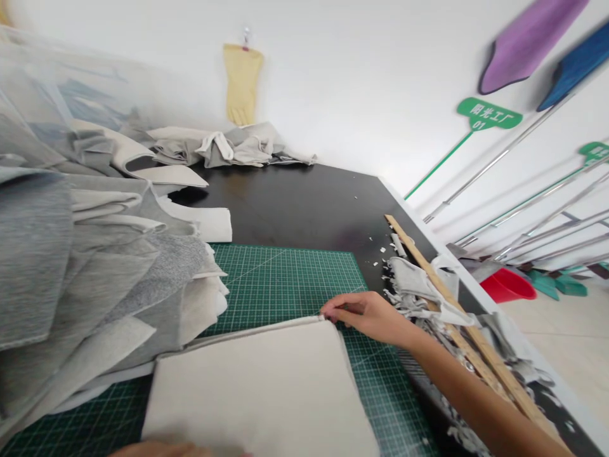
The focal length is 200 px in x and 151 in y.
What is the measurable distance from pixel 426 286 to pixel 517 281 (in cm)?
176.9

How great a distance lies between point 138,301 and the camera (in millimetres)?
176

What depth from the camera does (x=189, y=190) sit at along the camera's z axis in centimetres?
54.7

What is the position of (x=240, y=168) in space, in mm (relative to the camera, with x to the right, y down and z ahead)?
(-244, -305, 748)

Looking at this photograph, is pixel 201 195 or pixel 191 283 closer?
pixel 191 283

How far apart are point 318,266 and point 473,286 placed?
40.8 centimetres

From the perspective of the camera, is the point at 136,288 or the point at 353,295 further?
the point at 353,295

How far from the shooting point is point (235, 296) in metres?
0.307

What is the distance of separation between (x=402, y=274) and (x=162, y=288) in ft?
1.363

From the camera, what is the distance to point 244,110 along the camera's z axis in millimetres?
774

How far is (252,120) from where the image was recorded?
0.800m

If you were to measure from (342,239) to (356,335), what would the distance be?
2.492 ft

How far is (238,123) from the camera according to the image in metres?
0.812

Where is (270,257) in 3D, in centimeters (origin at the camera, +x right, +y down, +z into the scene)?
(-6.7, 7.7, 39.3)

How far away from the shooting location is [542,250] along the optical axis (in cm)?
176.7

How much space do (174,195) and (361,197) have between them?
79.5 centimetres

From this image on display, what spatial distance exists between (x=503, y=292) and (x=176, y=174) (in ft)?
7.384

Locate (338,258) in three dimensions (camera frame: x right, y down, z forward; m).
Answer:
(0.077, 0.090, 0.434)

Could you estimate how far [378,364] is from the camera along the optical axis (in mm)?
277

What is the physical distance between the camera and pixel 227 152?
67.8 cm

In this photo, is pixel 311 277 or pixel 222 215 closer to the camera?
pixel 311 277

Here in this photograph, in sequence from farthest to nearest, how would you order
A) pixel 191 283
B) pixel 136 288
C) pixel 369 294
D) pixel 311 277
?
pixel 311 277, pixel 369 294, pixel 191 283, pixel 136 288

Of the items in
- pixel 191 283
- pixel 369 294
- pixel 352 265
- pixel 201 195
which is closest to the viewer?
pixel 191 283
